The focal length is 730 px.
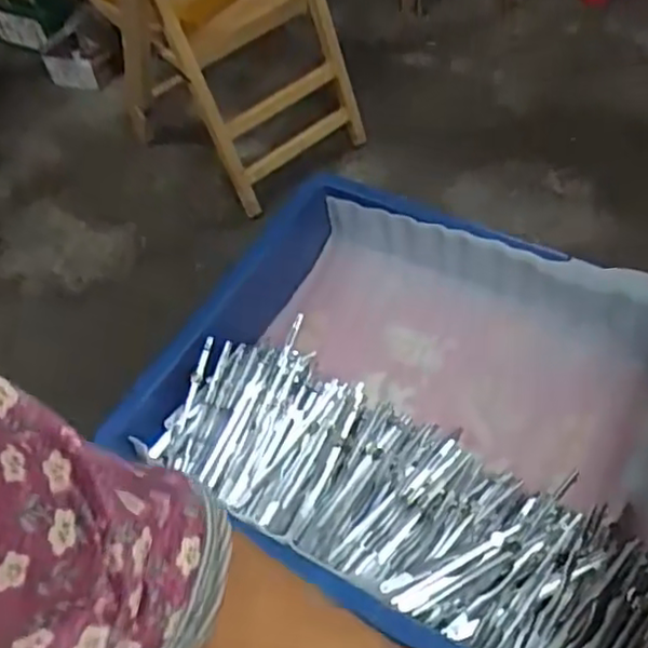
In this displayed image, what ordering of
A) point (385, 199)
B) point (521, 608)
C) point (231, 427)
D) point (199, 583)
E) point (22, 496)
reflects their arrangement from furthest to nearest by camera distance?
point (385, 199) > point (231, 427) > point (521, 608) > point (199, 583) > point (22, 496)

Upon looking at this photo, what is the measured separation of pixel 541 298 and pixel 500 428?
0.100m

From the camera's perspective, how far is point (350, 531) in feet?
1.437

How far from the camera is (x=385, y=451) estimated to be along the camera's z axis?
0.443 metres

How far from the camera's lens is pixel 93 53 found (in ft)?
7.015

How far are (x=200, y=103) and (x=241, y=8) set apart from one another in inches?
7.54

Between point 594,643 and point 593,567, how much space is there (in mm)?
42

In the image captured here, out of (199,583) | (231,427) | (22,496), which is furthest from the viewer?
(231,427)

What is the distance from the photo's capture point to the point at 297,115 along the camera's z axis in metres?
1.422

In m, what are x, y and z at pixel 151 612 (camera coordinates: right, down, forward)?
(-0.056, 0.096, 0.243)

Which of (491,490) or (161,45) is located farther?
(161,45)

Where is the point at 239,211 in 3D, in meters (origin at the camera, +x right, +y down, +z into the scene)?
(-0.184, -0.250, 1.676)

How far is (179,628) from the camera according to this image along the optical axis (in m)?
0.249

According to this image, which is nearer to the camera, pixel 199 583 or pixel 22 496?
pixel 22 496

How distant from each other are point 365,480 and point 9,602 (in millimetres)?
255

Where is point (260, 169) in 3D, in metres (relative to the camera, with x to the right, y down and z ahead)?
(-0.121, -0.306, 1.487)

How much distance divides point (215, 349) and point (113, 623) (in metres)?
0.300

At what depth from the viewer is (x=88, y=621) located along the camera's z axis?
234mm

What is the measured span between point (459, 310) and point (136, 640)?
0.388 m

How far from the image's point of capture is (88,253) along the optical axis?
1.524 m

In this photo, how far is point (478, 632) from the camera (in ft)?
1.357

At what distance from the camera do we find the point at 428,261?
0.603 metres

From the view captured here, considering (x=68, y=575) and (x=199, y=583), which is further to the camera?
(x=199, y=583)
